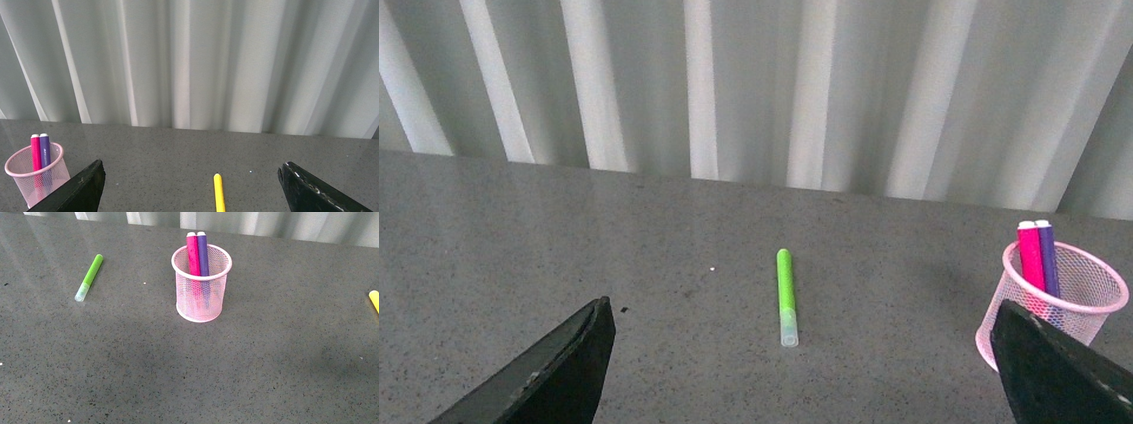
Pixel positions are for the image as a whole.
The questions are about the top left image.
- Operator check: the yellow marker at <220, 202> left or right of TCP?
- right
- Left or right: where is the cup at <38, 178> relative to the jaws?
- left
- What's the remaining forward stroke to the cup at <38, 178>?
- 17.8 cm
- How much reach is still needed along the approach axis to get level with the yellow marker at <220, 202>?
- 19.8 cm
